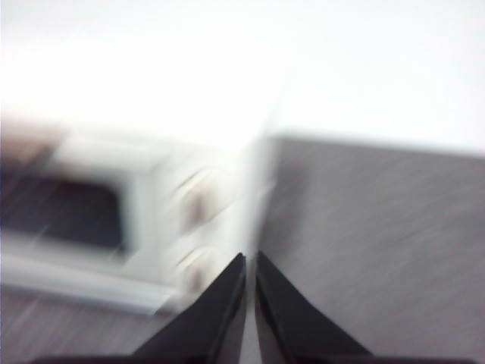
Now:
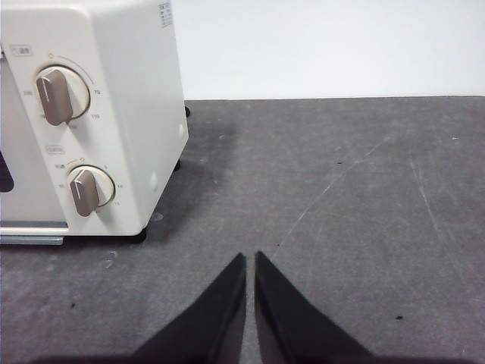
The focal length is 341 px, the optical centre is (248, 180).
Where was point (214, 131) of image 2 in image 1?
[282, 174]
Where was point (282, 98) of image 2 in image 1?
[346, 141]
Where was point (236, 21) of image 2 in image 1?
[315, 66]
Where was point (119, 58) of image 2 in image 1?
[251, 164]
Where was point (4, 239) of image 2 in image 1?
[115, 286]
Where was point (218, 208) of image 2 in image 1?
[294, 271]
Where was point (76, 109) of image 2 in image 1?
[211, 207]
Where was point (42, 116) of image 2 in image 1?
[180, 207]
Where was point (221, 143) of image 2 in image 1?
[291, 191]
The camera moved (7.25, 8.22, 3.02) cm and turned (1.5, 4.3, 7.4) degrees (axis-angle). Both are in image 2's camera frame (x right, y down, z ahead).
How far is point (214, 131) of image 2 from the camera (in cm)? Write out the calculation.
Same point in image 1: (282, 174)
Lens distortion: small
Without the rotation = (282, 174) rotated by (-1.5, -4.3, -7.4) degrees = (256, 180)
Disparity in y = 180 - 131 = 49 px
Pixels from centre = 180 - 180 = 0 px
Depth = (focal length × move down - pixels from centre × move ahead) / disparity = (341 × 8.22 - 0 × 3.02) / 49 = (2803.02 - 0) / 49 = 2803.02 / 49 = 57.2 cm
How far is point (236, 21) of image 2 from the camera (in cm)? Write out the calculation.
Same point in image 1: (315, 66)
Lens distortion: small
Without the rotation = (315, 66) rotated by (-1.5, -4.3, -7.4) degrees = (274, 71)
Disparity in y = 71 - 21 = 50 px
Pixels from centre = 71 - 180 = -109 px
Depth = (focal length × move down - pixels from centre × move ahead) / disparity = (341 × 8.22 - (-109) × 3.02) / 50 = (2803.02 - (-329.18)) / 50 = 3132.2 / 50 = 62.6 cm
